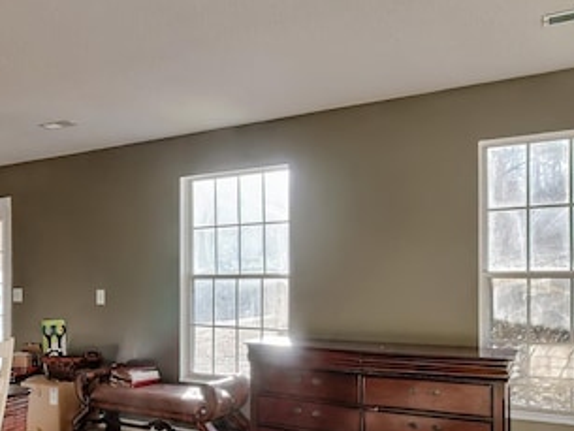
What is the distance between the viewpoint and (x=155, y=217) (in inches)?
192

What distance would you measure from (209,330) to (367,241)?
147cm

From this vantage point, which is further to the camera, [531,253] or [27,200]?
[27,200]

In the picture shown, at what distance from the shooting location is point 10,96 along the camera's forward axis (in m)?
3.65

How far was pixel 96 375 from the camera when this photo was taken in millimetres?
4345

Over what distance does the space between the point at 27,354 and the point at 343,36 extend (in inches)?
152

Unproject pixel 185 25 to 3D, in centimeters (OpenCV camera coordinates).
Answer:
(-46, -84, 276)

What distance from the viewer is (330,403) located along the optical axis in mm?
3573

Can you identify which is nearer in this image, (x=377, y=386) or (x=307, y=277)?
(x=377, y=386)

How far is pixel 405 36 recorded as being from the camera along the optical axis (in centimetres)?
303

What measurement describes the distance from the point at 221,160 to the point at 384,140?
1.26 metres

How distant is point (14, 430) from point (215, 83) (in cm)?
226

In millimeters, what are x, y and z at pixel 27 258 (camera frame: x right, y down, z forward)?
(-2479, 410, 5525)

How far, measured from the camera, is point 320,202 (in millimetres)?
4232

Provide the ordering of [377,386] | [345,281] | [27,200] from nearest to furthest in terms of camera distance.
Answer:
[377,386], [345,281], [27,200]

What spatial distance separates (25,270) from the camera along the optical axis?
18.1 ft

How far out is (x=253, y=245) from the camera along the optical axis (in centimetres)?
457

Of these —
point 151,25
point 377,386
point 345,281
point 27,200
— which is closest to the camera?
point 151,25

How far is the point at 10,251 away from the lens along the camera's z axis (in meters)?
5.63

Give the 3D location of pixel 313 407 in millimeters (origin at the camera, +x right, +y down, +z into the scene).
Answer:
(149, 1156, 3626)

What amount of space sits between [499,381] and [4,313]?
15.0 ft

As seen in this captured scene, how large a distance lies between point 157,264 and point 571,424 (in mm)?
3034
